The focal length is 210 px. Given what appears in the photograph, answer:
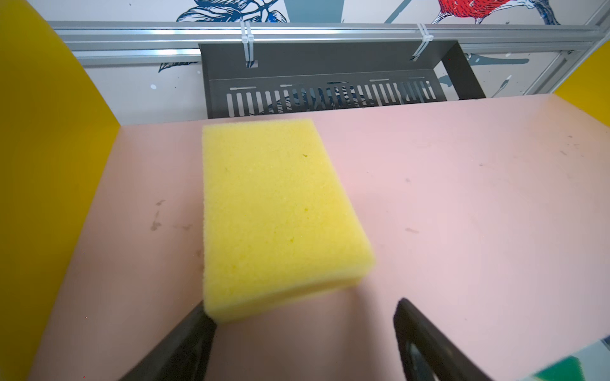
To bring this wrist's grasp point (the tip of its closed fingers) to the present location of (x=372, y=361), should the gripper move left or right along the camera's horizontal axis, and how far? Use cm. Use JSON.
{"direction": "right", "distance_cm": 3.0}

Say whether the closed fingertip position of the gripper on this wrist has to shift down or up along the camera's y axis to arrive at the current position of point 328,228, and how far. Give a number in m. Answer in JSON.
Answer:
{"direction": "up", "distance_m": 0.032}

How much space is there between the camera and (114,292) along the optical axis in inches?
3.95

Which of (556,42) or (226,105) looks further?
(556,42)

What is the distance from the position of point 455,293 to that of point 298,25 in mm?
328

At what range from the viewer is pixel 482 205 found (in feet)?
0.506

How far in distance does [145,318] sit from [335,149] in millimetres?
150

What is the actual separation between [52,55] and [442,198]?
0.247m

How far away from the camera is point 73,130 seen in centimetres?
12.0

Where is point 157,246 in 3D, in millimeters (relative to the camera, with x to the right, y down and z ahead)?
(-78, 30, 115)

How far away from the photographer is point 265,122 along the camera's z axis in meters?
0.140

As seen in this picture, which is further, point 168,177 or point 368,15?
point 368,15

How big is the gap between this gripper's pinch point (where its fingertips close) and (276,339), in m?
0.018

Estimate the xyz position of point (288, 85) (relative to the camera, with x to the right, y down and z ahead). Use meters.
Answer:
(-0.023, -0.146, 0.333)

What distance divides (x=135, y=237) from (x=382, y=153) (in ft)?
0.576

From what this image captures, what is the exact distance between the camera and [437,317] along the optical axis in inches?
4.23

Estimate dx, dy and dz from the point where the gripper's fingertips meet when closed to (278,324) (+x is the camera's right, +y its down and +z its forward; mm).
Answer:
(-12, 10, 4)

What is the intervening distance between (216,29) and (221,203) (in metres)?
0.266

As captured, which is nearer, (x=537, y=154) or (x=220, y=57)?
(x=537, y=154)

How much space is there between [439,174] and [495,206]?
4.1 centimetres

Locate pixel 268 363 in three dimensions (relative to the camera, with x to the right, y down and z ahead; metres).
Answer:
(-0.015, 0.070, 0.090)

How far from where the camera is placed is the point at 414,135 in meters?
0.196

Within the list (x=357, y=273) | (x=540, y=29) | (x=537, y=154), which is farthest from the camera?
(x=540, y=29)

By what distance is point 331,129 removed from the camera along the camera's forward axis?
18.9cm

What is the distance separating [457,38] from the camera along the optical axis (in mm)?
352

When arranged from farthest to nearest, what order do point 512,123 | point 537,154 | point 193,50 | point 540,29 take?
point 540,29 > point 193,50 > point 512,123 > point 537,154

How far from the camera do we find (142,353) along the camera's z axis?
88 mm
